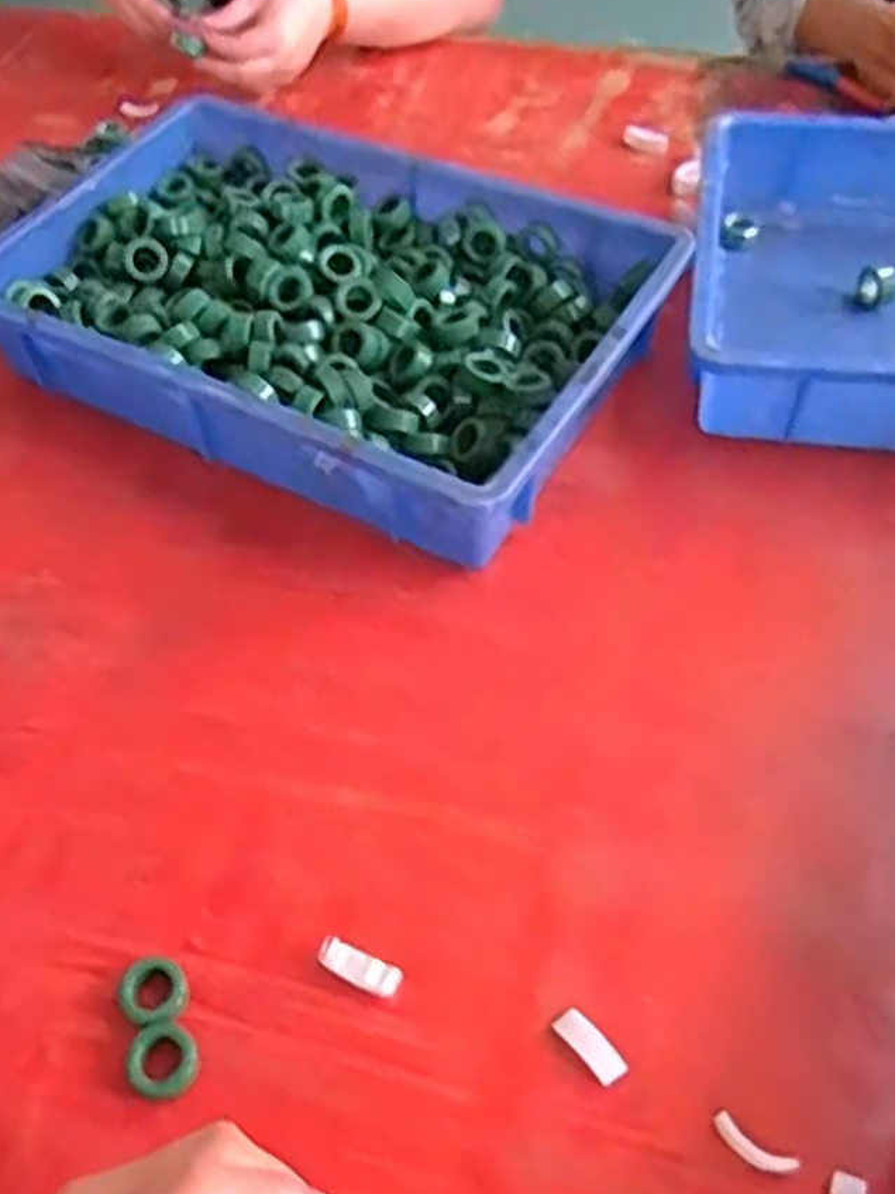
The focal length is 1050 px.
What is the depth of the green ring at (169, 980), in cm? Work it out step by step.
Edge pixels: (116, 991), (188, 991)
Physical span: about 3.3 cm
Span in the image = 188 - 116 = 72 px
Distance = focal length * physical span / span in the image = 1050 * 3.3 / 72 = 48.1 cm
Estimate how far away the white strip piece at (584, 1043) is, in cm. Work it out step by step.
Edge pixels: (560, 1013), (620, 1080)
Physical span: about 4.0 cm
Span in the image = sqrt((620 - 560)^2 + (1080 - 1013)^2) = 90 px
Distance = focal length * physical span / span in the image = 1050 * 4.0 / 90 = 46.7 cm
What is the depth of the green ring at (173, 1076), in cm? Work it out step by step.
Edge pixels: (163, 1020), (163, 1101)
Physical span: about 3.6 cm
Span in the image = 1101 - 1020 = 81 px
Distance = focal length * physical span / span in the image = 1050 * 3.6 / 81 = 46.7 cm
